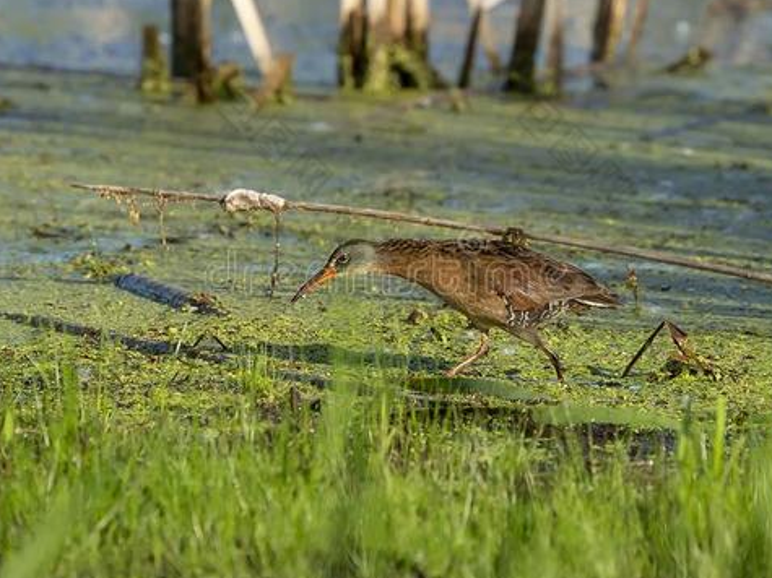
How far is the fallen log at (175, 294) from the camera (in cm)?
1233.6
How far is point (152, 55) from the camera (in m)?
19.891
